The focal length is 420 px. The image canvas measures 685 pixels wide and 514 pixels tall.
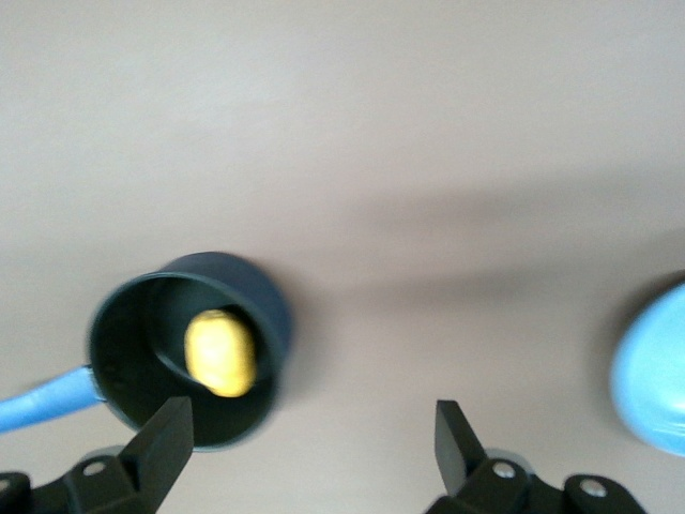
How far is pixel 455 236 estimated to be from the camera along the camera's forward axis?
38.7 cm

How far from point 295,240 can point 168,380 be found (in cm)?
20.0

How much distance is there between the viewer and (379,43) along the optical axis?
347 mm

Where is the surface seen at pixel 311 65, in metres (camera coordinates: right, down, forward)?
(-0.029, -0.166, 0.356)

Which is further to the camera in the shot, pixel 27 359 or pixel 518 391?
pixel 27 359

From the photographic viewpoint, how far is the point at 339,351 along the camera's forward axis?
1.406 ft

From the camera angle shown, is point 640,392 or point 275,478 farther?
point 275,478

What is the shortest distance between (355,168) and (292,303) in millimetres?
147

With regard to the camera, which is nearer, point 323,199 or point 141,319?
point 323,199

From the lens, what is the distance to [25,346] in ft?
1.495

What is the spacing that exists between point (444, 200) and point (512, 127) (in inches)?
3.30

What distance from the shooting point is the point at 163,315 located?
42.1cm

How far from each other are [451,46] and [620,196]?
0.199 m

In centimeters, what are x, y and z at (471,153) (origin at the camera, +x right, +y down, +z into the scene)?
(11.2, -9.3, 36.6)

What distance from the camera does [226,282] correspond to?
35.0 cm

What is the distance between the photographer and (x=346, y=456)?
0.465m

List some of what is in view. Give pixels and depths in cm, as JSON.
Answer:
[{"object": "pot", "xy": [128, 354], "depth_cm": 39.5}, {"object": "potato", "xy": [221, 352], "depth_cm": 37.8}]

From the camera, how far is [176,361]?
0.433 metres
